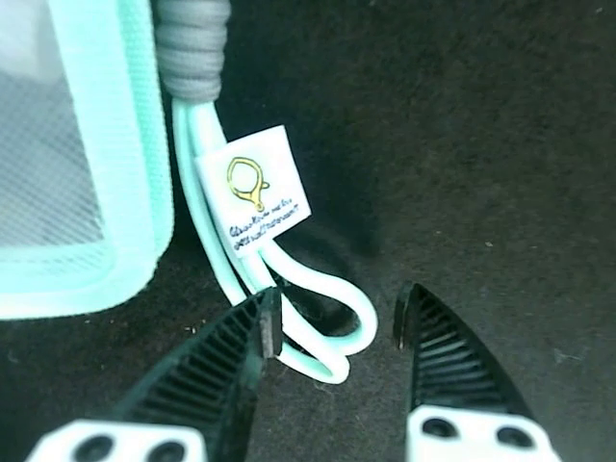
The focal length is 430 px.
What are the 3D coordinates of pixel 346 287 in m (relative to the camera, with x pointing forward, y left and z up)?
(0.135, -0.009, -0.017)

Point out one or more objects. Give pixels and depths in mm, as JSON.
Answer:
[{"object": "grey sleeve", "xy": [193, 49], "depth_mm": 97}, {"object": "white tag", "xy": [252, 201], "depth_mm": 120}]

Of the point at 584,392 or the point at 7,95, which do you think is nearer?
the point at 7,95

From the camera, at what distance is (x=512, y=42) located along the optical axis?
0.13m

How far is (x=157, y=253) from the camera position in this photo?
10.0 cm

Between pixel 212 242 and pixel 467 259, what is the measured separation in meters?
0.09

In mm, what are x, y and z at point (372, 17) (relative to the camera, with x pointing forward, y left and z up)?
(125, -15, 61)

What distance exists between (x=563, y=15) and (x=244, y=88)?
0.10 meters

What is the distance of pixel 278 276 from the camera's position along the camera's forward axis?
0.456 ft

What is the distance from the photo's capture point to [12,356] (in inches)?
5.25

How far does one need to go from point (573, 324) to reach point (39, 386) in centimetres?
18.9

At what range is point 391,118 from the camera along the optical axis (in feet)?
0.44

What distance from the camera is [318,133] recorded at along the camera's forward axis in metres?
0.13

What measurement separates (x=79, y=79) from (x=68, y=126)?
0.04 m

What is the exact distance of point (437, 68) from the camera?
0.13 meters

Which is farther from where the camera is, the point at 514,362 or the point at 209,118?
the point at 514,362

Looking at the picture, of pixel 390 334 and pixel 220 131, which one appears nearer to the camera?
pixel 220 131

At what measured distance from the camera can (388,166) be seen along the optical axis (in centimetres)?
13.8
